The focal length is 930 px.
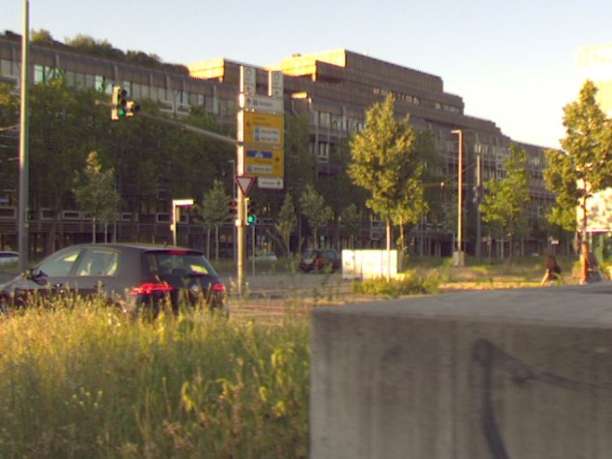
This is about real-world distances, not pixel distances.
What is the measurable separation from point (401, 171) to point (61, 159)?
172 ft

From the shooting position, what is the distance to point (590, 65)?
185ft

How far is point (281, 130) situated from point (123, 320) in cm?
2511

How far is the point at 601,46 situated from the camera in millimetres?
55796

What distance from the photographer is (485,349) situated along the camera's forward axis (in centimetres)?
574

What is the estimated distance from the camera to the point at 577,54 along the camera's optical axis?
186 ft

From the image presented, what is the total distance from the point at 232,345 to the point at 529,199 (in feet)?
178

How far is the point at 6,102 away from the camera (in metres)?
75.0

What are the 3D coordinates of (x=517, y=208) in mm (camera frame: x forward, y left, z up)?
(60178, -13659, 1311)

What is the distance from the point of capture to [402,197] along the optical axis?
3208 cm

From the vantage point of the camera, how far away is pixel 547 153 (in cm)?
2719

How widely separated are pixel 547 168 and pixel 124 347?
20918 millimetres

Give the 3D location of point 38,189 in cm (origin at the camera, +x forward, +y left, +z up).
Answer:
(7905, 2278, 330)

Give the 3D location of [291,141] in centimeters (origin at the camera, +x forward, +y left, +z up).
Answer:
(3306, 53, 305)

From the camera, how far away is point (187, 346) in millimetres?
7870

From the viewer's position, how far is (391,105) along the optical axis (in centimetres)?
3228
